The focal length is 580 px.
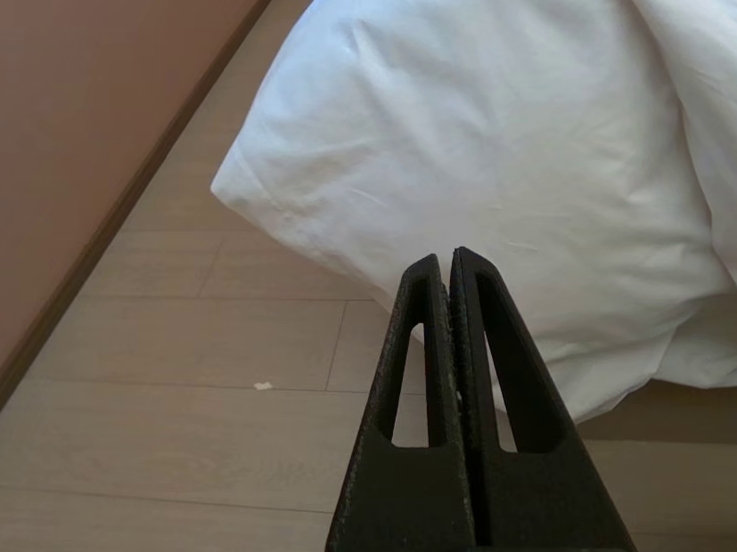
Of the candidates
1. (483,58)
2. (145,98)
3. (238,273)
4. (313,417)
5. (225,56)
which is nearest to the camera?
(483,58)

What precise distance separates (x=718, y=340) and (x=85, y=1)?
132.1 centimetres

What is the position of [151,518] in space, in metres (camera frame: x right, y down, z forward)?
(-0.307, 0.346, 0.827)

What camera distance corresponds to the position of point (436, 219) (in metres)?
0.40

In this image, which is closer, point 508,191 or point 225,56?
point 508,191

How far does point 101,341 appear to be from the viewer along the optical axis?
1079 mm

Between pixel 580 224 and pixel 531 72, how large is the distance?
9.8 centimetres

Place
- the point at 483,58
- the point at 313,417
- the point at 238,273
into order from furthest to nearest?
the point at 238,273, the point at 313,417, the point at 483,58

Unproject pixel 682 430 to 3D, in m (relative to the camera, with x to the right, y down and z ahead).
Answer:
(0.422, 0.208, 0.753)

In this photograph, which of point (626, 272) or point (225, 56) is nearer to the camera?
point (626, 272)

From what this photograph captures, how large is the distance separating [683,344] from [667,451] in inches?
13.53

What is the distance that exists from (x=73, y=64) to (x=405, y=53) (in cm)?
106.4

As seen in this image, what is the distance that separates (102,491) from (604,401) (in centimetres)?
74.0

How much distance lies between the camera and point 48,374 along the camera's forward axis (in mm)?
1048

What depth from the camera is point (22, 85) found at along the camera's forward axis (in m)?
1.08

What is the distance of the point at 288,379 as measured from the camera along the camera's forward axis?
0.95 metres

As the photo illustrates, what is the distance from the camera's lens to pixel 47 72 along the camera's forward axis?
1.14 meters

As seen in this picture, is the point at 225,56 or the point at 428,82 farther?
the point at 225,56

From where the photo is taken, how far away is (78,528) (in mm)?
837

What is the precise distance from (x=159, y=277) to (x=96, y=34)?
54.8 centimetres

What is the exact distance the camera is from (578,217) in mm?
361

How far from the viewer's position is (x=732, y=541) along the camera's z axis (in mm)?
659

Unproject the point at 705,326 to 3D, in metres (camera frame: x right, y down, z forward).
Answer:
(0.277, 0.041, 0.462)
